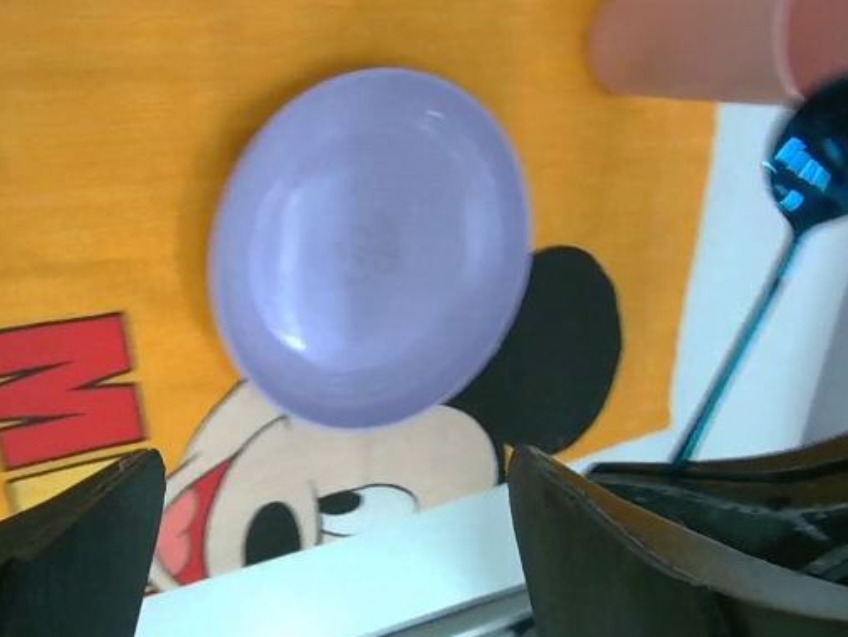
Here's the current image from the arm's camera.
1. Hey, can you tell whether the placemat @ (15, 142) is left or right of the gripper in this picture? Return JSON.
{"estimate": "left"}
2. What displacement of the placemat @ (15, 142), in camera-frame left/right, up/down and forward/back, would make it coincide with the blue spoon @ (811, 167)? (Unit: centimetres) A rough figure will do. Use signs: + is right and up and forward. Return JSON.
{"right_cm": 29, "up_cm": -4, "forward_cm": -9}
